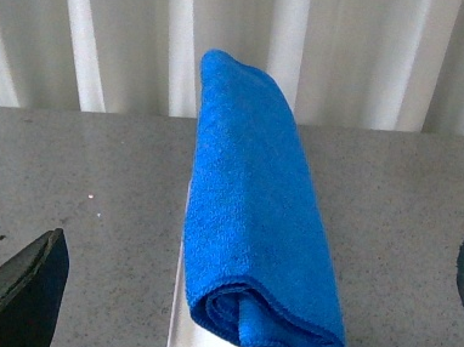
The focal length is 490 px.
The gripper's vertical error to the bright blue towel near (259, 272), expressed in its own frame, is 14.1 cm down.
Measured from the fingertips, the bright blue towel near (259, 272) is 19.9 cm away.
